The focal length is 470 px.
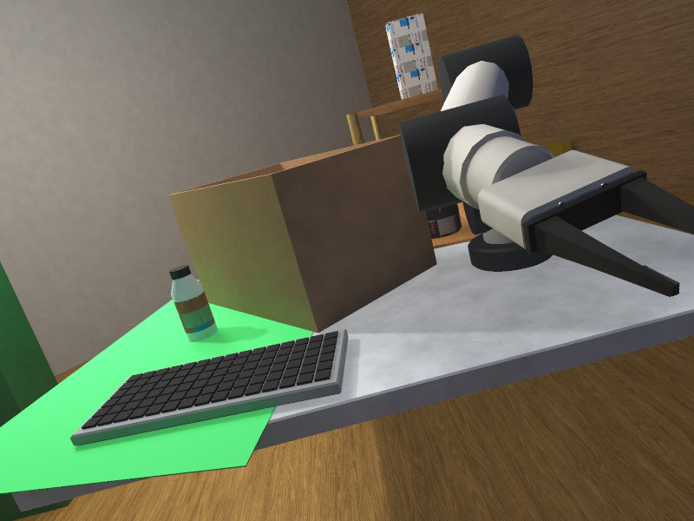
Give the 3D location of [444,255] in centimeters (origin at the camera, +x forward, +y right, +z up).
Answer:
(82.6, 17.2, 0.8)

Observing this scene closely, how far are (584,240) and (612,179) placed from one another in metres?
0.070

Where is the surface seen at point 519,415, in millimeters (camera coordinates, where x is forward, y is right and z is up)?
(1418, 522, -469)

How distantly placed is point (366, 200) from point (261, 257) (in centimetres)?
17.4

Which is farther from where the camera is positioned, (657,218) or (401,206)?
(401,206)

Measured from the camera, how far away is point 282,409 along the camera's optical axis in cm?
47.5

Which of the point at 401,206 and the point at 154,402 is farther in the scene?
the point at 401,206

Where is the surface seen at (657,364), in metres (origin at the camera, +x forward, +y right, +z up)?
(1.480, 0.983, -0.328)

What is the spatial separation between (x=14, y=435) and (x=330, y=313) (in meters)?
0.418

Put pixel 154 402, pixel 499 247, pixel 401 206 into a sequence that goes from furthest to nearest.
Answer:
pixel 401 206 > pixel 499 247 > pixel 154 402

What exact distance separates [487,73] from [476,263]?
272 mm

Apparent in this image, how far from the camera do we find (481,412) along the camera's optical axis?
147.6 cm

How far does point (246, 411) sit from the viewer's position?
1.584 ft

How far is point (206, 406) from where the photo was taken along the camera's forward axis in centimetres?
48.9

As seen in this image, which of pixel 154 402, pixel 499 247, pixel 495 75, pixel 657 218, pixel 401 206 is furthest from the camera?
pixel 401 206

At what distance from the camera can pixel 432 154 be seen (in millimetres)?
439

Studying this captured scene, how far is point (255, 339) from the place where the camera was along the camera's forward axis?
2.216ft

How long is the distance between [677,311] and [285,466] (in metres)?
1.285

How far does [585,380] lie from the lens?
4.902 ft

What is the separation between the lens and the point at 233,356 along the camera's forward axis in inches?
23.26

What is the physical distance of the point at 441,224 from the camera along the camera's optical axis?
91.2cm

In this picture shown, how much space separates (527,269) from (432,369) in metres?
0.272
